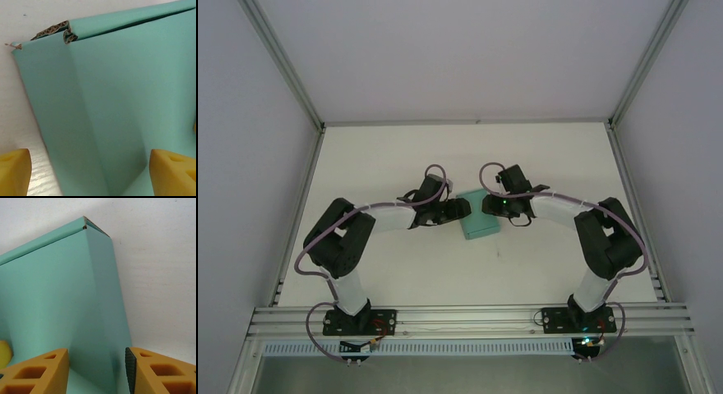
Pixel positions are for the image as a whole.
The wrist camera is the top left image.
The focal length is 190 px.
### For a straight-on approach to the smooth teal paper box at <130, 92>, what lateral and vertical repositioning does the gripper need first? Report lengths in mm.
right: 17 mm, up: 32 mm

### Along the gripper's forward direction, how far do the fingertips have left to the smooth teal paper box at <130, 92>? Report lengths in mm.
~9 mm

